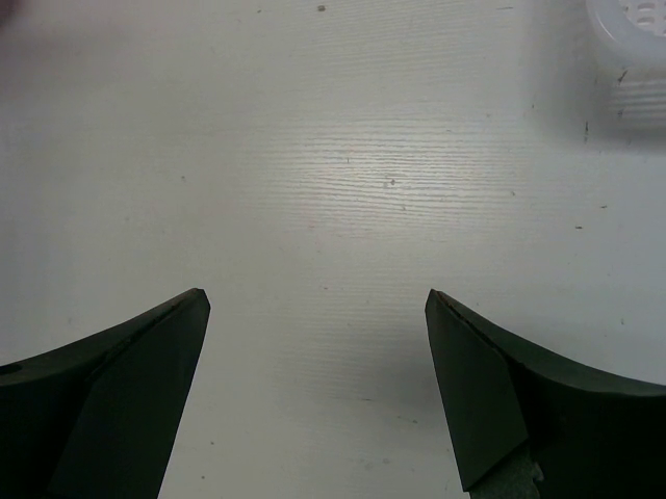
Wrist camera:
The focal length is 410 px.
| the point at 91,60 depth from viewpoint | 38.7 cm |
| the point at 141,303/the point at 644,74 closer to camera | The point at 644,74 |
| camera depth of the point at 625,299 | 28.8 cm |
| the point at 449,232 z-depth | 31.5 cm |
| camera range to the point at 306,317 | 34.4 cm |
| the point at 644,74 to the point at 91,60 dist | 46.6 cm |
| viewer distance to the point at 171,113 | 36.8 cm |
